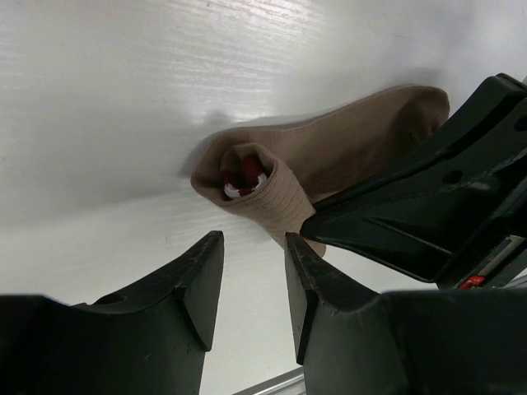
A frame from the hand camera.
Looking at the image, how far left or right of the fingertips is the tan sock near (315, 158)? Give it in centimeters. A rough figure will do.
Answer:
4 centimeters right.
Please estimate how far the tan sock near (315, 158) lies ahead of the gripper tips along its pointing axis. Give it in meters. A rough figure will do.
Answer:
Roughly 0.07 meters.
